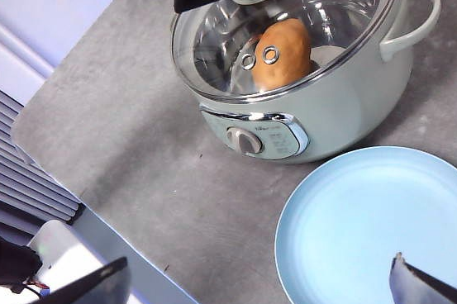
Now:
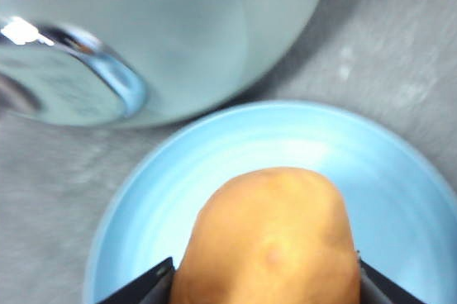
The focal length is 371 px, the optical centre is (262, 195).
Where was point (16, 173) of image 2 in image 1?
[235, 189]
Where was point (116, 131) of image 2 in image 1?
[287, 167]
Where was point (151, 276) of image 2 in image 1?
on the gripper
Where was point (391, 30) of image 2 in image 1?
[453, 105]
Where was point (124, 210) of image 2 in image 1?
[292, 202]
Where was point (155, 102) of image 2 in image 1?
[312, 146]
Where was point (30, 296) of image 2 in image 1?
[240, 248]
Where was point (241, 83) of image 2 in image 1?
[357, 136]
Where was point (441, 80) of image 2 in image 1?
out of view
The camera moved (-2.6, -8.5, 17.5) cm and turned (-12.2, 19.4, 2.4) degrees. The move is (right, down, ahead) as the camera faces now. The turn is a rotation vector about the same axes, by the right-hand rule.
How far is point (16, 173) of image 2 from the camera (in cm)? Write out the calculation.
In image 1: (235, 189)
Lens distortion: small
Corrected for the turn = (235, 189) rotated by (12.2, -19.4, -2.4) degrees = (95, 108)
Parallax in x = 95 − 16 = 79 px
Pixels from centre = 95 − 262 = -167 px
Depth = (focal length × move right − pixels from centre × move ahead) ÷ parallax = (371 × (-2.6) − (-167) × 17.5) ÷ 79 = (-964.6 − (-2922.5)) ÷ 79 = 1957.9 ÷ 79 = 24.8 cm
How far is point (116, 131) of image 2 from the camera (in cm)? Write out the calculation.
In image 1: (287, 167)
Lens distortion: small
Corrected for the turn = (287, 167) rotated by (12.2, -19.4, -2.4) degrees = (154, 83)
Parallax in y = 83 − 131 = -48 px
Pixels from centre = 83 − 195 = -112 px
Depth = (focal length × move down − pixels from centre × move ahead) ÷ parallax = (371 × (-8.5) − (-112) × 17.5) ÷ (-48) = (-3153.5 − (-1960)) ÷ (-48) = -1193.5 ÷ (-48) = 24.9 cm
